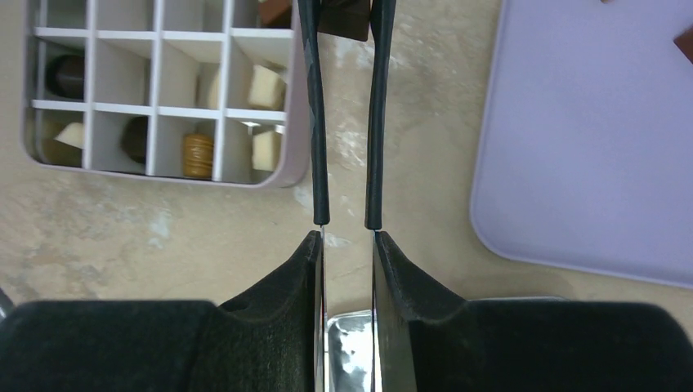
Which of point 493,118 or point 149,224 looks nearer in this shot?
point 493,118

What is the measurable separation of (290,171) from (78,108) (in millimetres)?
145

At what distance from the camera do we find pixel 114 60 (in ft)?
0.784

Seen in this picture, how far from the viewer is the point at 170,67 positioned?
0.758 feet

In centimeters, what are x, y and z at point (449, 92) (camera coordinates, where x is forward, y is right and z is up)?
(25.0, 6.8, 7.7)

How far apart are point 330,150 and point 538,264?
16.6cm

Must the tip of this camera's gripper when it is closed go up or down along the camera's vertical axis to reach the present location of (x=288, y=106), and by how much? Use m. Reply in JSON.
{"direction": "up", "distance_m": 0.071}

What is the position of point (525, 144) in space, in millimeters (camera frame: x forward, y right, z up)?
(244, 119, 39)

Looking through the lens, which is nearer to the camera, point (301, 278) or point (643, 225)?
point (301, 278)

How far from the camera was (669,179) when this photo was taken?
233 mm

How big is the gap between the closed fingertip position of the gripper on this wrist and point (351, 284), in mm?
125

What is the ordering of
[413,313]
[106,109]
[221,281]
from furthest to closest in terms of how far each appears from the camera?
[221,281] → [106,109] → [413,313]

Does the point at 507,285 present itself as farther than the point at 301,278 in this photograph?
Yes

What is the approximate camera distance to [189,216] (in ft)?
0.914

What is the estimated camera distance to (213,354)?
37mm

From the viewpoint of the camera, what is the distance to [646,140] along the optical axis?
0.768 ft

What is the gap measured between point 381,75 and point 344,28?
0.034 metres

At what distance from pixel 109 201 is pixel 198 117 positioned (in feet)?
0.429

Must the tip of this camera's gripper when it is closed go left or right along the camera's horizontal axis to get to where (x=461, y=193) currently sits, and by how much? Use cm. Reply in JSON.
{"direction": "right", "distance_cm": 7.8}

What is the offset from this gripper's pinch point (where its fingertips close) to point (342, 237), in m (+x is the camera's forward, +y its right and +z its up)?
(0.115, -0.006, -0.011)

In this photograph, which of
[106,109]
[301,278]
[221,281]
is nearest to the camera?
[301,278]

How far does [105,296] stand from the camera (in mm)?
291

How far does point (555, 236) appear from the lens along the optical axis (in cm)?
24.4

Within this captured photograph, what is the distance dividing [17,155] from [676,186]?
0.501m

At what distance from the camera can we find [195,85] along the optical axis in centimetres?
26.2

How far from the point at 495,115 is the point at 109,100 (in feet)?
0.867

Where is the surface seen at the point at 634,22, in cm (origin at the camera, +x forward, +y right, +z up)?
(23.2, 18.6, 11.9)
